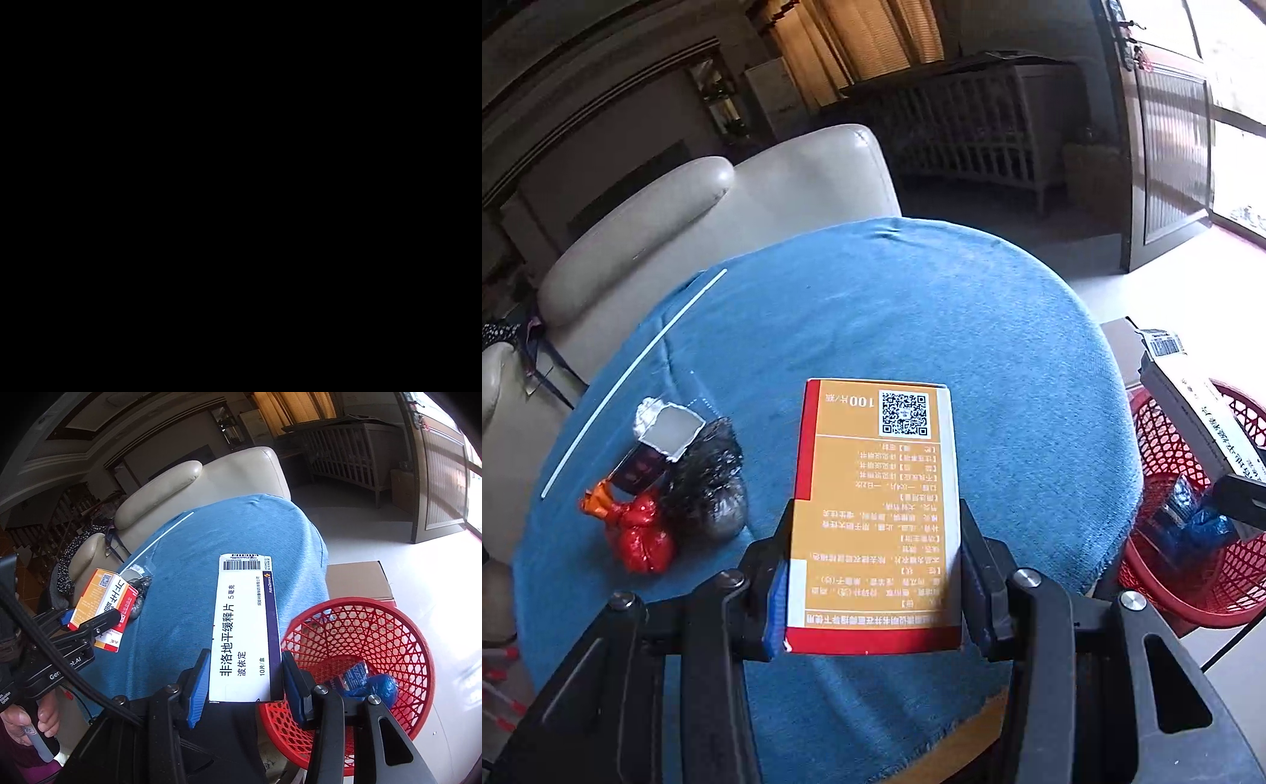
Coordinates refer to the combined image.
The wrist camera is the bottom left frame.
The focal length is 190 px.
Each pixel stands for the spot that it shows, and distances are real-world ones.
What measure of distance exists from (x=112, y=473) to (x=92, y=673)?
5.37 metres

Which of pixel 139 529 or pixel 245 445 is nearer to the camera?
pixel 139 529

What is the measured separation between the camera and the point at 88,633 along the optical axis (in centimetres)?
12.1

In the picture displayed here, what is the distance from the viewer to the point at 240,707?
230 mm

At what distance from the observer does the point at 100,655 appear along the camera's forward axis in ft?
1.11

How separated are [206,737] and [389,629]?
0.993 ft

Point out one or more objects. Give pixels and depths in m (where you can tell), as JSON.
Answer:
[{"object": "blue wrappers", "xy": [365, 681], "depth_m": 0.241}, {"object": "red mesh plastic basket", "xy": [377, 621]}, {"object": "white-and-purple medicine carton", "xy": [245, 627], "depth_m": 0.121}]

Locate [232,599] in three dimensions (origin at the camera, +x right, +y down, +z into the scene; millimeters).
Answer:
(-8, -4, 134)

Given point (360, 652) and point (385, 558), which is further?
point (385, 558)

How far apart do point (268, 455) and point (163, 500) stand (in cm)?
55.0

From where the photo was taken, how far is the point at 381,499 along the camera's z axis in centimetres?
119.5

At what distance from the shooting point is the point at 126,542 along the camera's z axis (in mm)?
816

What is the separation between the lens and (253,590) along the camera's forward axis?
138 millimetres

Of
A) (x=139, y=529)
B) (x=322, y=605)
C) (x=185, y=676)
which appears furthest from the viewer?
(x=139, y=529)

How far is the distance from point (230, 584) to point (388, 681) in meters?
0.27

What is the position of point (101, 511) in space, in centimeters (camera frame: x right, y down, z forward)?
(-261.5, -170.0, 230.8)

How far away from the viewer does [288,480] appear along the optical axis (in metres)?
2.14

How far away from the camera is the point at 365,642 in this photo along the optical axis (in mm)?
269
